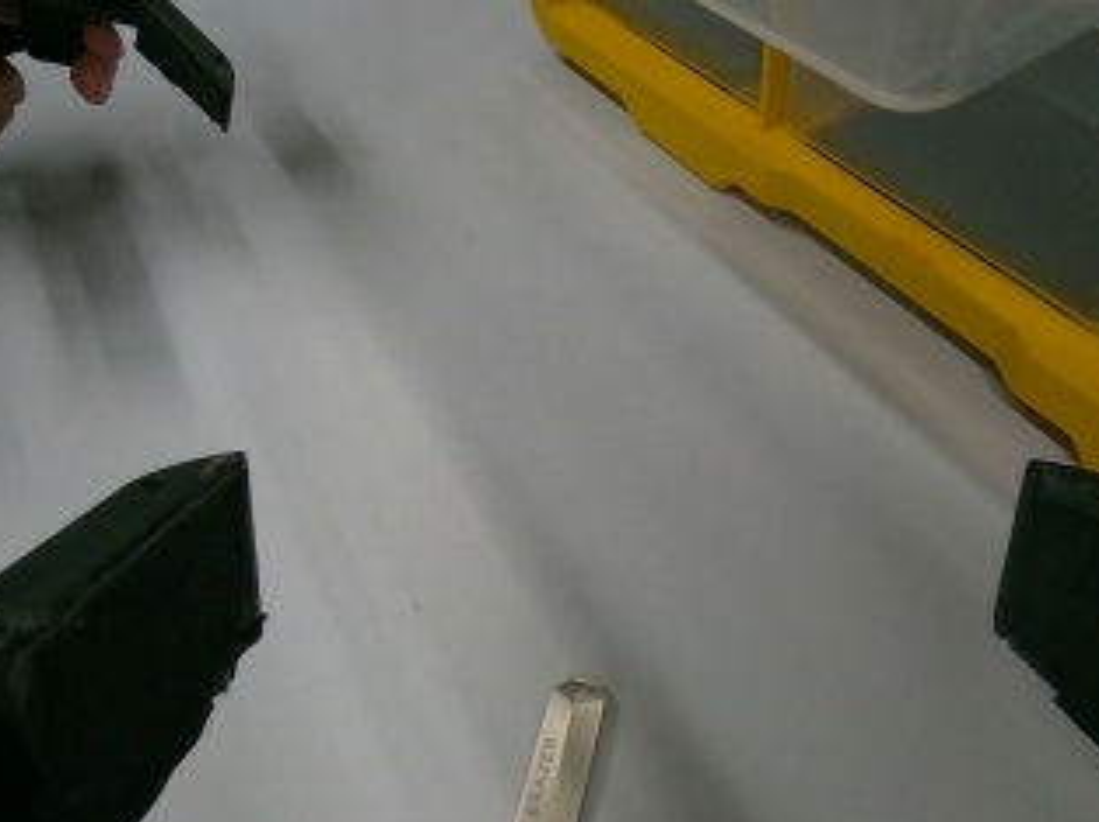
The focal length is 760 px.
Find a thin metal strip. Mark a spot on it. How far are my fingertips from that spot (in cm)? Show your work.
Where the fingertips would meet: pixel (608, 463), depth ~ 11.2 cm
Thin metal strip: pixel (561, 753), depth ~ 16.0 cm
Forward = object depth - fingertip depth = 16.0 - 11.2 = 4.8 cm
Right of the fingertips ~ -0.6 cm
Down from the fingertips ~ 6.4 cm
Distance = sqrt(forward**2 + right**2 + down**2) = sqrt(4.8**2 + (-0.6)**2 + 6.4**2) = 8.0 cm
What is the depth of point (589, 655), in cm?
17.3
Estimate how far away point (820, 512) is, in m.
0.186
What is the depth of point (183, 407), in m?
0.238
